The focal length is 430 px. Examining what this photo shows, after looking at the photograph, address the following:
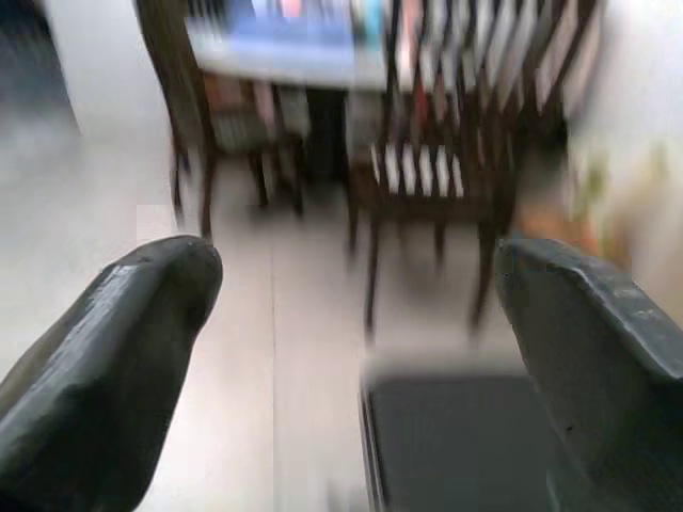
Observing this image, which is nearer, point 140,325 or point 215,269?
point 140,325

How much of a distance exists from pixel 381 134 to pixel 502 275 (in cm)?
85.6

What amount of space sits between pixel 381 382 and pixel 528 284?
0.496 meters

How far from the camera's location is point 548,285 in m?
0.080

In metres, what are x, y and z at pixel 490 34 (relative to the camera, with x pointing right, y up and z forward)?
(0.315, 0.459, 0.912)

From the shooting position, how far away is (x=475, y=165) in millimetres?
1020

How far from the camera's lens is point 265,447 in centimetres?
88.2

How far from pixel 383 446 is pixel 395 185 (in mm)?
656

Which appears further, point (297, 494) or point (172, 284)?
point (297, 494)

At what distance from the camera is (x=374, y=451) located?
0.485 metres

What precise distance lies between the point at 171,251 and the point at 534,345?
0.074 meters

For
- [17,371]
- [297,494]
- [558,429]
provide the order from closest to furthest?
1. [17,371]
2. [558,429]
3. [297,494]

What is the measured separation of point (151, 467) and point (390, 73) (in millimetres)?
871

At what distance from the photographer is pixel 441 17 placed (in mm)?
879

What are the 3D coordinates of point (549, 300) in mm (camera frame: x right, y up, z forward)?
(39, -9, 80)

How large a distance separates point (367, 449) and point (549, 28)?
2.891 ft

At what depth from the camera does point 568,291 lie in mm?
74

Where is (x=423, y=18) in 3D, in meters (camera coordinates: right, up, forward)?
(0.167, 0.478, 0.884)

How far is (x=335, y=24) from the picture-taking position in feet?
4.118

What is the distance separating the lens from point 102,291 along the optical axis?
0.070 meters

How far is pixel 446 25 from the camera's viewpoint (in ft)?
2.812

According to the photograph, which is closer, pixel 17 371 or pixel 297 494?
pixel 17 371

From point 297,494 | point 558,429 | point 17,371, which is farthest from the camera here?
point 297,494
